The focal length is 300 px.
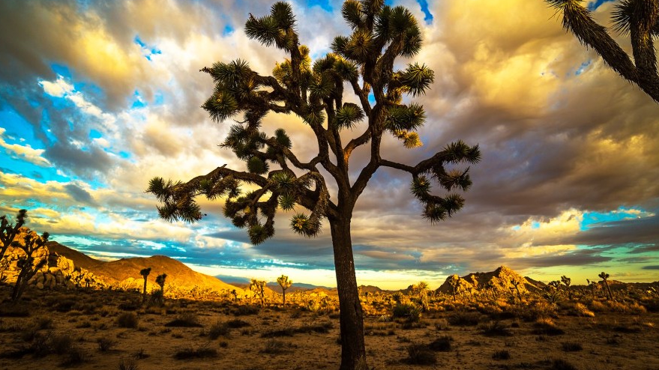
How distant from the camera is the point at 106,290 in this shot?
1595 inches

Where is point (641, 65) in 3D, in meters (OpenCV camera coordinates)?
(4.83, -1.86, 4.62)

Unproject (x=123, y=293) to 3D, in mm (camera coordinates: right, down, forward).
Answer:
(-26659, 14018, 38032)

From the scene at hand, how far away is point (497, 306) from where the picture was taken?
23298mm

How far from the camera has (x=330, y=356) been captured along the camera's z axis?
9.78 metres

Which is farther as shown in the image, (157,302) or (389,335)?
(157,302)

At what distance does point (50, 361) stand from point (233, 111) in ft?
27.3

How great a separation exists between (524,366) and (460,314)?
41.5 ft

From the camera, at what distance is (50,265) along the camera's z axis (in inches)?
1580

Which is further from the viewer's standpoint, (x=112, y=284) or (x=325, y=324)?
(x=112, y=284)

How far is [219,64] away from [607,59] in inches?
313

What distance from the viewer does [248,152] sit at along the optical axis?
9360 mm

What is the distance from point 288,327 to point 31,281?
39.5 metres

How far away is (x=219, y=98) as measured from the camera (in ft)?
24.9

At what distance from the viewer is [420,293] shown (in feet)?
117

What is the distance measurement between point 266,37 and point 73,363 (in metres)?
9.93

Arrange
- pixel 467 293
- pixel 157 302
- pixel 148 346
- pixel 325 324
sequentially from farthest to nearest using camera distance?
pixel 467 293 → pixel 157 302 → pixel 325 324 → pixel 148 346

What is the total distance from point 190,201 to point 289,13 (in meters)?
5.77

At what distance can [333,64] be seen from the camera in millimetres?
7888

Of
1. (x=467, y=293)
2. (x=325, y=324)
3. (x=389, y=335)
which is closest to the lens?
(x=389, y=335)

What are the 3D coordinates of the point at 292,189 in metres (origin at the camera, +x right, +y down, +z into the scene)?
(-0.87, 0.08, 6.96)

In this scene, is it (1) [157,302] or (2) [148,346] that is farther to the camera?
(1) [157,302]

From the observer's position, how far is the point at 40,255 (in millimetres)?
48514
